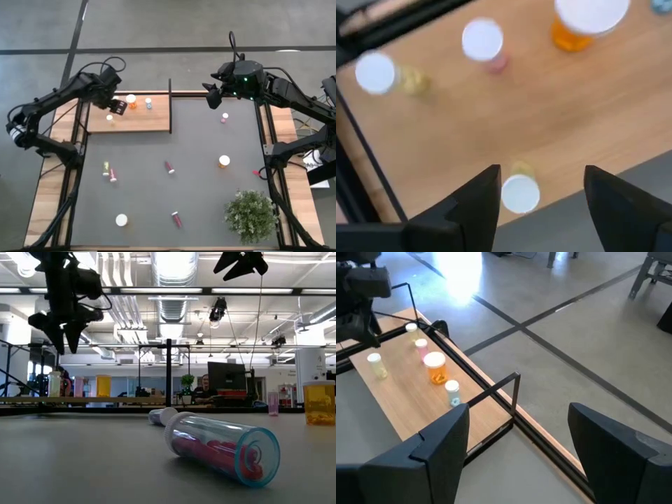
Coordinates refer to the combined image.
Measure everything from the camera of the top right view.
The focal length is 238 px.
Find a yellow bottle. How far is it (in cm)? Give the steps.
Location: (520, 191)
Edges: (505, 180), (540, 199)
Size in pixels = √((540 - 505)² + (199 - 180)²) = 40 px
Physical size ≈ 2.6 cm
Depth = focal length × physical size / size in pixels = 238 × 2.6 / 40 = 15.5 cm
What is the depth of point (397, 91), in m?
0.216
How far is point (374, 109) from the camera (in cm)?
21.9
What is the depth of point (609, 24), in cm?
14.3
